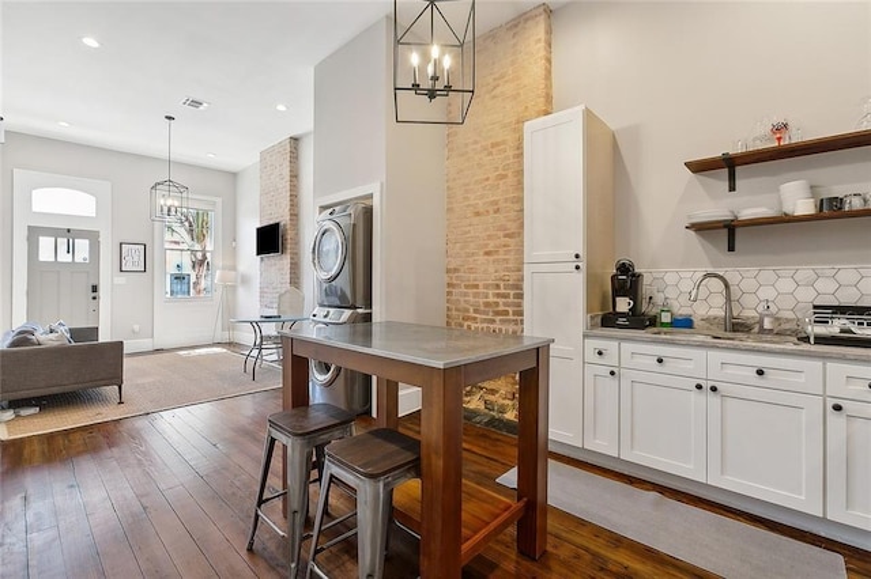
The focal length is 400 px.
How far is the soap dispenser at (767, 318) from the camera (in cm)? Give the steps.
Opposite edges: (767, 299), (766, 333)
True span ≈ 21.1 cm
Span in the image = sqrt((767 - 766)^2 + (333 - 299)^2) = 34 px
Depth = focal length * true span / span in the image = 400 * 21.1 / 34 = 248.2 cm
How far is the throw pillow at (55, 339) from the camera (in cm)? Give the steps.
Opposite edges: (36, 340), (69, 337)
True span ≈ 33.3 cm
Span in the image = sqrt((69 - 36)^2 + (340 - 337)^2) = 33 px
Depth = focal length * true span / span in the image = 400 * 33.3 / 33 = 403.6 cm
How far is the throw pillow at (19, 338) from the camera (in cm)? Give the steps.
Opposite edges: (3, 342), (38, 340)
True span ≈ 32.6 cm
Span in the image = sqrt((38 - 3)^2 + (342 - 340)^2) = 35 px
Depth = focal length * true span / span in the image = 400 * 32.6 / 35 = 372.6 cm
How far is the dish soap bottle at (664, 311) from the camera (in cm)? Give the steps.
Opposite edges: (665, 296), (664, 327)
True span ≈ 22.2 cm
Span in the image = sqrt((665 - 664)^2 + (327 - 296)^2) = 31 px
Depth = focal length * true span / span in the image = 400 * 22.2 / 31 = 286.5 cm
